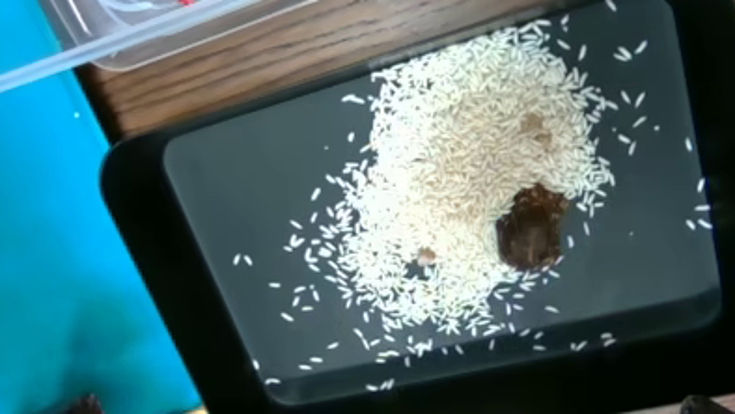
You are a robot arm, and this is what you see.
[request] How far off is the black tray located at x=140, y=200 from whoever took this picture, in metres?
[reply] around 0.30 m
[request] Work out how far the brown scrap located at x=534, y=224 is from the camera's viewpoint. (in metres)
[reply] around 0.28 m
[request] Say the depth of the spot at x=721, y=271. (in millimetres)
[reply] around 286 mm
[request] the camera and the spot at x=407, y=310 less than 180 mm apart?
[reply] no
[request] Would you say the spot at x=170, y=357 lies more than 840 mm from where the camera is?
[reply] no
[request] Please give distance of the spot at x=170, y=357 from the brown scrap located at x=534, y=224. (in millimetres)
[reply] around 222 mm
